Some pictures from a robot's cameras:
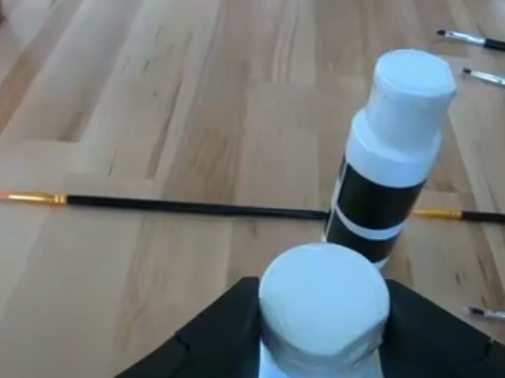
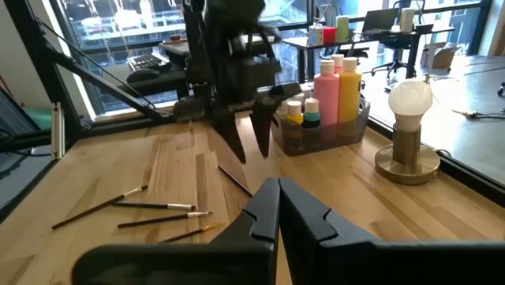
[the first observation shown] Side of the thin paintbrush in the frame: right.
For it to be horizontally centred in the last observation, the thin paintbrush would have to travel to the right.
